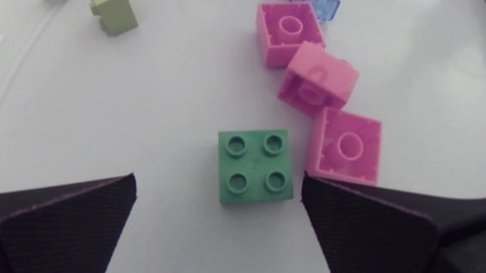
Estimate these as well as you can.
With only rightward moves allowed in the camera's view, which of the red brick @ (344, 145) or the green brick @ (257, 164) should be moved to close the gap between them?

the green brick

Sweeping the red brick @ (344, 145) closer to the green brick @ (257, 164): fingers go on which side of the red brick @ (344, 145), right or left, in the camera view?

right

